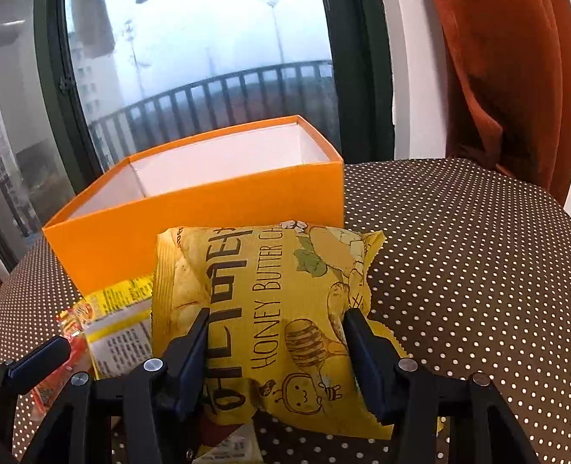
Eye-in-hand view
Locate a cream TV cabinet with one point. I can't answer that: there isn't a cream TV cabinet in the photo.
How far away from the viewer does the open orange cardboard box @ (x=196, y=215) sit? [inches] Roughly 7.6 inches from the viewpoint.
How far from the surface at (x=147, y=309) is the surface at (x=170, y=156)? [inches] approx 12.3 inches
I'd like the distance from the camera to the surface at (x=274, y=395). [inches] 3.3 inches.
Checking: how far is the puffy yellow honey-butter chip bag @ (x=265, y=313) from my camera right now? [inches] About 3.7 inches from the camera.
